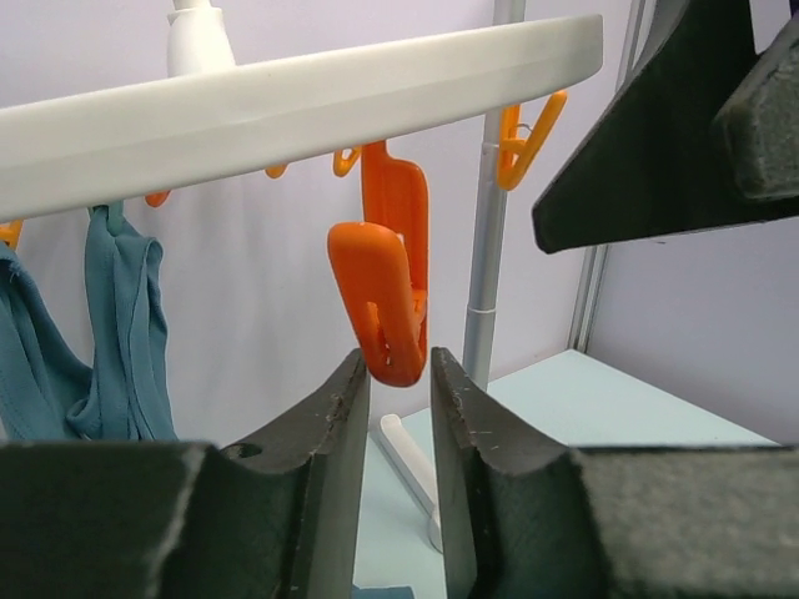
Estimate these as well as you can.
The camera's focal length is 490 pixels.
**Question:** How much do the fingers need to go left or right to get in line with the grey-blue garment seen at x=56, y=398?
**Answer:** 222 millimetres left

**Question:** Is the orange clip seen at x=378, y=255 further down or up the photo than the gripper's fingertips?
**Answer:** Up

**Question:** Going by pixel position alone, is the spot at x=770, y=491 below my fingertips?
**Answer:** Yes

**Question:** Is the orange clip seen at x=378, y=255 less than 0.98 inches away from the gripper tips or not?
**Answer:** No

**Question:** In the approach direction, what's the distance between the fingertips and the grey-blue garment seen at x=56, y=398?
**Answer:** Approximately 67 millimetres

